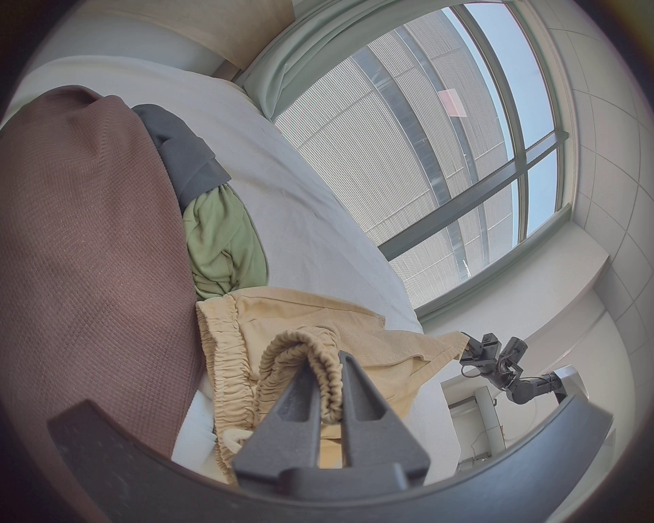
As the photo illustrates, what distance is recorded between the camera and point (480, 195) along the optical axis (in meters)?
1.06

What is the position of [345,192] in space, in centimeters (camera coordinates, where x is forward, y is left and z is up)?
(118.0, -13.3, 48.8)

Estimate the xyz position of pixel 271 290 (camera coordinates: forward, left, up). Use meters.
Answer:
(0.179, 0.058, -0.030)

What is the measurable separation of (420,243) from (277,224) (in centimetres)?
147.0

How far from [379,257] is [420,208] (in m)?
0.62

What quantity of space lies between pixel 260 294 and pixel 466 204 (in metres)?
1.58

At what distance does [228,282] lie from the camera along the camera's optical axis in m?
0.15

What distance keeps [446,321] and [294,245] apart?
208.2 cm

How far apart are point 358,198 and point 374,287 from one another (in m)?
0.81

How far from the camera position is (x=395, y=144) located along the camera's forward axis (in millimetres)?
953

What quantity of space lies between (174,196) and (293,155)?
70.3 cm

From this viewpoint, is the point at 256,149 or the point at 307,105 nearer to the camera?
the point at 256,149

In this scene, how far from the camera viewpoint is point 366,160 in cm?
103.5

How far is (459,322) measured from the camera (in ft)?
5.20

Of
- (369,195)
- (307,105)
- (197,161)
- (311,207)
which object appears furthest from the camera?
(369,195)

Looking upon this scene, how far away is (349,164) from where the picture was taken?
1.05m

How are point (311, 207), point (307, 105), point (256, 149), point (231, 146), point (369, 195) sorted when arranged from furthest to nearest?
point (369, 195) → point (307, 105) → point (311, 207) → point (256, 149) → point (231, 146)

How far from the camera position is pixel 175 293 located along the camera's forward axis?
97mm

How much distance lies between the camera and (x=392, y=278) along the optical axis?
1.14 metres

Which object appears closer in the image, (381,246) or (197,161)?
(197,161)

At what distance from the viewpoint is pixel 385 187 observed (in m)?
1.17

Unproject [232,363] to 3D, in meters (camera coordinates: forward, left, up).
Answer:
(0.105, 0.067, -0.072)
